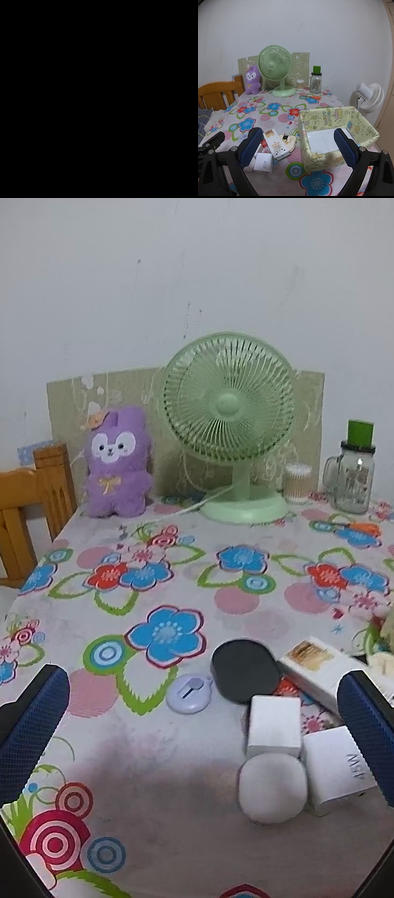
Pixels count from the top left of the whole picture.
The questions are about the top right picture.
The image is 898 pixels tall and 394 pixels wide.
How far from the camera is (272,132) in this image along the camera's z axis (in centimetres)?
28.3

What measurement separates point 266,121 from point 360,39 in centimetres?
97.9

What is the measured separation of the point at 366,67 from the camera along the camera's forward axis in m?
0.680

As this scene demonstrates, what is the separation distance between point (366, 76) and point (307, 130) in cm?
84.9

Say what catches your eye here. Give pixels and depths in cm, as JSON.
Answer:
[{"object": "empty yellow cartoon-print box", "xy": [365, 125], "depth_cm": 20.7}, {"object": "long white box", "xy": [275, 144], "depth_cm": 23.0}, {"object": "white fan", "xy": [370, 96], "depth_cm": 58.8}]

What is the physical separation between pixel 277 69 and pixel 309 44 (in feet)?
1.137

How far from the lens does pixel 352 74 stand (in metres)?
0.712

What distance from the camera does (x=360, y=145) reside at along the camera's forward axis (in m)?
0.145

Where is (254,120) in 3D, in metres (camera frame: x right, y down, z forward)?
(-0.189, 0.097, 0.379)

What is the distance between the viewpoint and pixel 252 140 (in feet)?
0.256

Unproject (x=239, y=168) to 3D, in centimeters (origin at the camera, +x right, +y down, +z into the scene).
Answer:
(-4.1, 4.9, 4.2)

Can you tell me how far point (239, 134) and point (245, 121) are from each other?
82 millimetres

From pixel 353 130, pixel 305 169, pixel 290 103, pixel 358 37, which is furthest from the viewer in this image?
pixel 358 37

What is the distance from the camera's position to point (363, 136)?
0.205 m

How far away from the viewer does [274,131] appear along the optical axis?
284mm

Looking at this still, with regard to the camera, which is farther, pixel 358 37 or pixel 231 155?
pixel 358 37

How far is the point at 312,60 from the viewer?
2.206 ft

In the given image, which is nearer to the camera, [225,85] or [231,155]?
[231,155]
